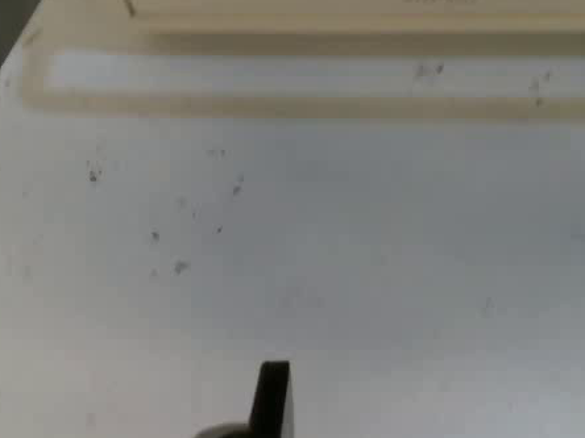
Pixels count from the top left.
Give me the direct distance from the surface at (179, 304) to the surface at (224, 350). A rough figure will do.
around 4 centimeters
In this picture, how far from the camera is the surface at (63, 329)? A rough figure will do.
around 47 centimeters
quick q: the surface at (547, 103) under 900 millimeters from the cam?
yep
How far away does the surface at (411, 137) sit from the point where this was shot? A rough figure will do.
around 50 centimeters
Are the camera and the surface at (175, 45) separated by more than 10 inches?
yep
